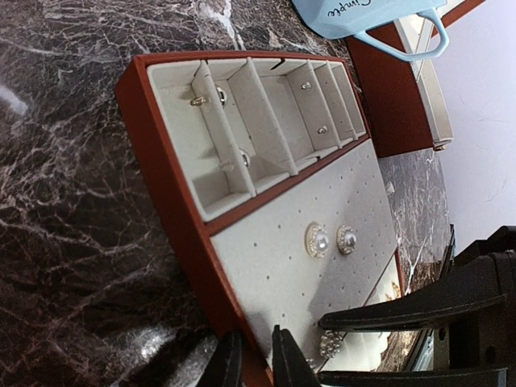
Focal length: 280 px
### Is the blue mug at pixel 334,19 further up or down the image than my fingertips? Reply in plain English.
In the image, the blue mug at pixel 334,19 appears further up.

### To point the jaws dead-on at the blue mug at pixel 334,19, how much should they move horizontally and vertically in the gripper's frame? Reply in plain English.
Go 5.9 centimetres to the right and 13.6 centimetres up.

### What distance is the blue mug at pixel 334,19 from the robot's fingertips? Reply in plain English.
20.9 centimetres from the fingertips.

